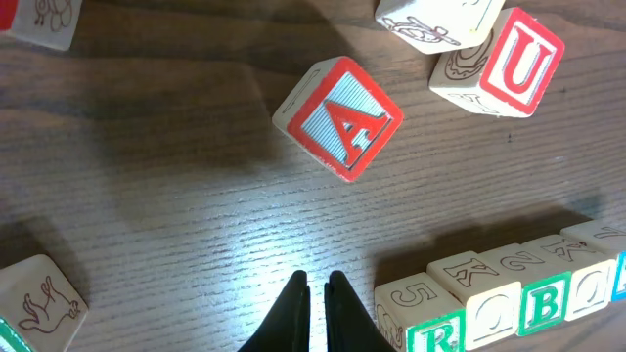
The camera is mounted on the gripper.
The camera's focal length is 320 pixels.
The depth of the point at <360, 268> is 15.2 centimetres.
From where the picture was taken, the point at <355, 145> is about 10.2 centimetres away.
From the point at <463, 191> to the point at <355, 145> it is 8.4 centimetres.
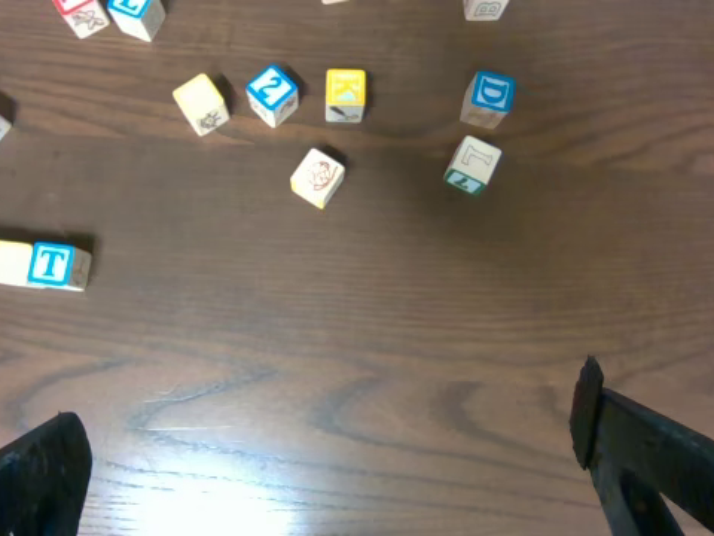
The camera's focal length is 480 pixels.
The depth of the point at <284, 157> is 39.2 centimetres.
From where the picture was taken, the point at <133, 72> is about 39.2 centimetres away.
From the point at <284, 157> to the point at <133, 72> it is 14.9 centimetres.
